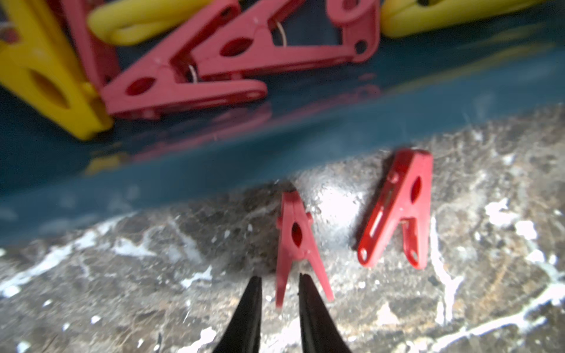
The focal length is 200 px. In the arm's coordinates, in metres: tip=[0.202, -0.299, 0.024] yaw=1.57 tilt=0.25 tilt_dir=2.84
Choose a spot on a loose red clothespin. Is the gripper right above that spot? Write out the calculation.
Loose red clothespin: at (295, 244)
Going straight down, the gripper lands at: (277, 283)
Offset right in the picture ~ 0.007 m
Offset up in the picture ~ 0.021 m
Picture right, in the arm's axes = (cos(yaw), sin(yaw)) = (cos(1.57), sin(1.57)) = (0.001, 1.000)
Picture up, in the arm's axes = (-sin(yaw), cos(yaw)) = (-1.000, 0.001)
Move = offset right * picture right + offset up * picture up = 0.007 * (0.001, 1.000) + 0.021 * (-1.000, 0.001) = (-0.021, 0.007) m
Target = tip + move = (0.202, -0.299) + (-0.021, 0.007) = (0.181, -0.292) m
Length of the move = sqrt((-0.021)**2 + 0.007**2) = 0.022 m
Lined up (within 0.02 m)? 0.022 >= 0.02, so no
